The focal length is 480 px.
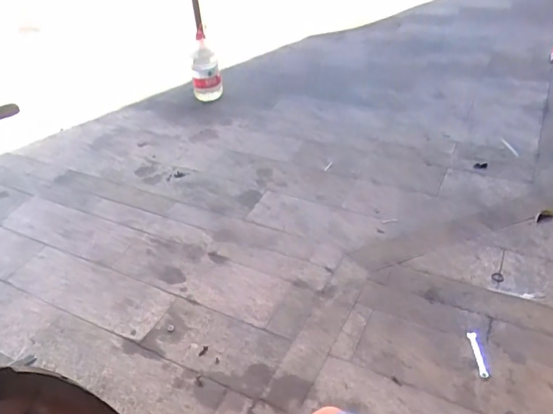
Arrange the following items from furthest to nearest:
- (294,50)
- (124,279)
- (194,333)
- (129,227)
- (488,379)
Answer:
(294,50), (129,227), (124,279), (194,333), (488,379)

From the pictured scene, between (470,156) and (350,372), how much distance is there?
3.521 feet

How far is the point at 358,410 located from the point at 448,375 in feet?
0.796

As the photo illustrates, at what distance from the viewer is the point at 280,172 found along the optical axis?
1775 mm

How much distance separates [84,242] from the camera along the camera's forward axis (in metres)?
1.525

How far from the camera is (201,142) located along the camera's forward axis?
6.260 feet

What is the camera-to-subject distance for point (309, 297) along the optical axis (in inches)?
53.86

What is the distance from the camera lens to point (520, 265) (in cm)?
144.3

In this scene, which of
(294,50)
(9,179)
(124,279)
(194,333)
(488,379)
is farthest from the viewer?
(294,50)

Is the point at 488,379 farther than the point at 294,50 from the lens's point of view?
No

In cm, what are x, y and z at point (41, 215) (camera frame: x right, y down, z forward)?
(-82.8, 3.1, 162.9)

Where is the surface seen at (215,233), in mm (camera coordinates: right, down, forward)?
(-200, 86, 1565)

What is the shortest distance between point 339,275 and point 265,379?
38.7 centimetres

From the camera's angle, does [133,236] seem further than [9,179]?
No

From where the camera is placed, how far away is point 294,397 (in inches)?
45.48

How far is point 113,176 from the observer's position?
1.764m

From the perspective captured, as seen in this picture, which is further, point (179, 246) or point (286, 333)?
point (179, 246)

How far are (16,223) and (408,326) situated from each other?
132.8 centimetres

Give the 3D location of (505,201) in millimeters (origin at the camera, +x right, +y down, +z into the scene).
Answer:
(768, -19, 1669)

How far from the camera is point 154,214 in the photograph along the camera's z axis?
63.79 inches

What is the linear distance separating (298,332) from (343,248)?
34.4 centimetres

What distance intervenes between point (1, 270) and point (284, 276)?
897 millimetres

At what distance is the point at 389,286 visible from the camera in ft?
4.559
